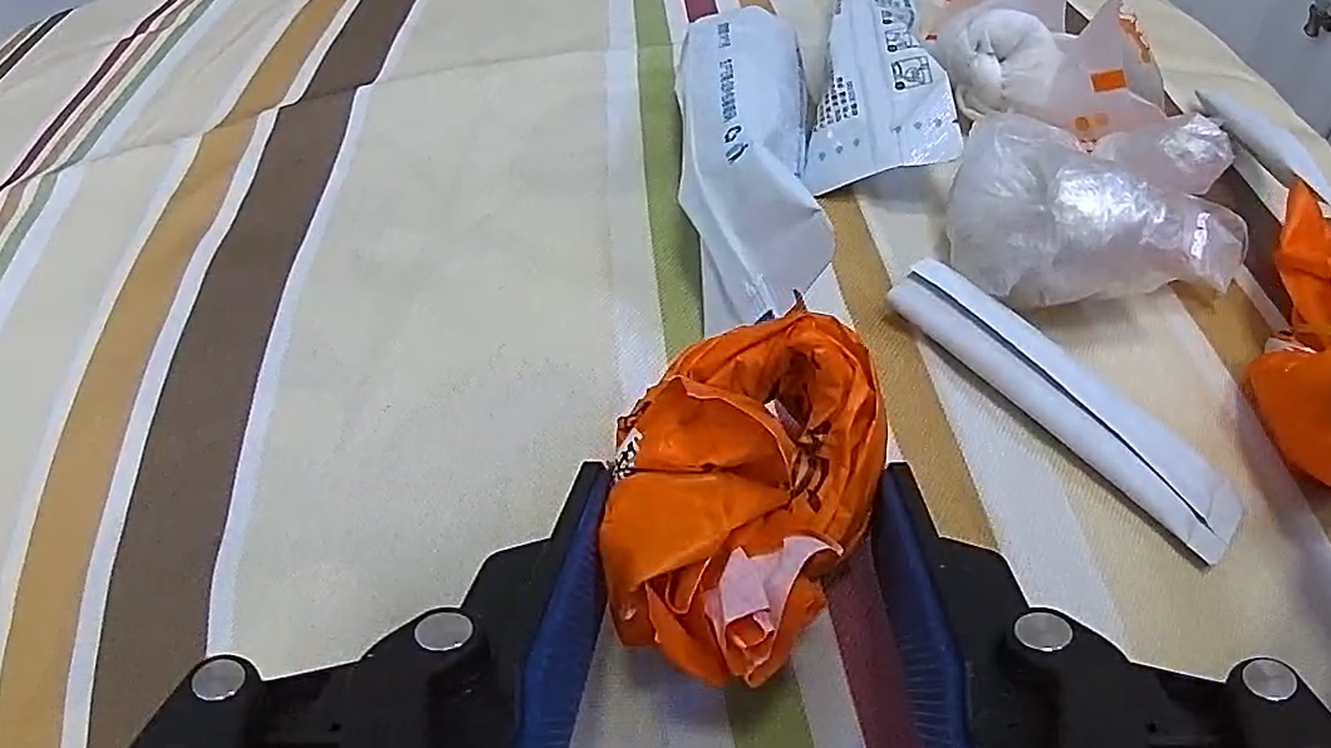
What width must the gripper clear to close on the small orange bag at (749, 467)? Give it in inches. Somewhere near 1.5in.
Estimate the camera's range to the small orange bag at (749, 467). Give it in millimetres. Approximately 105mm.
